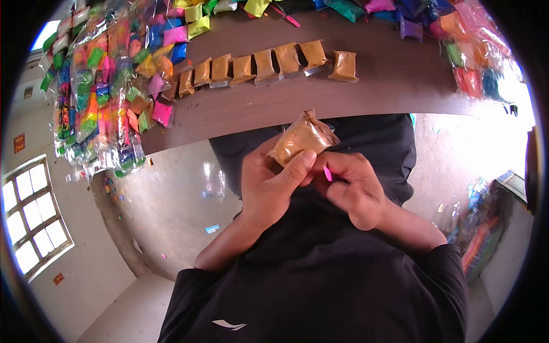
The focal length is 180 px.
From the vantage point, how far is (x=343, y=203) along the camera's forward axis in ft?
0.518

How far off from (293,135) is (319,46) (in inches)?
7.45

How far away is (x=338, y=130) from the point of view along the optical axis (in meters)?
0.414

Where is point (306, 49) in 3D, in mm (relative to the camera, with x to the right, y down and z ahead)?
(60, -205, 241)

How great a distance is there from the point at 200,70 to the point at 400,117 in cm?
46.6

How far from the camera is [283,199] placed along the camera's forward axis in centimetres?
19.1

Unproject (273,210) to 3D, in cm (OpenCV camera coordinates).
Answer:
(0.3, 4.5, 19.7)

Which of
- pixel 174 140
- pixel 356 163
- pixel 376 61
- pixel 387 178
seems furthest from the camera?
pixel 174 140

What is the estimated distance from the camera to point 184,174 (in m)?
1.235

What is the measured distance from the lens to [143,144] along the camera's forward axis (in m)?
0.430

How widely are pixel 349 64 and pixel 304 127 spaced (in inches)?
6.86

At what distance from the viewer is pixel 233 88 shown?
1.037 feet

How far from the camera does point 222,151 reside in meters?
0.473

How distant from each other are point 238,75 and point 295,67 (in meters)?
0.103

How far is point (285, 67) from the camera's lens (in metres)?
0.265

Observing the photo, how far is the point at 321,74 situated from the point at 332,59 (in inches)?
1.49

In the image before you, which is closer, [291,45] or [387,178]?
[291,45]

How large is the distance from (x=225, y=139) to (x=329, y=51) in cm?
32.9

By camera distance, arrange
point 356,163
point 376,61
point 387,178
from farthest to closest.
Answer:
1. point 387,178
2. point 376,61
3. point 356,163

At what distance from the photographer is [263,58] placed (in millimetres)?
267

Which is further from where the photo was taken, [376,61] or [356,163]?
[376,61]

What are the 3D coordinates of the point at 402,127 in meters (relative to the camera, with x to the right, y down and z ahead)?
(0.312, -0.101, 0.322)
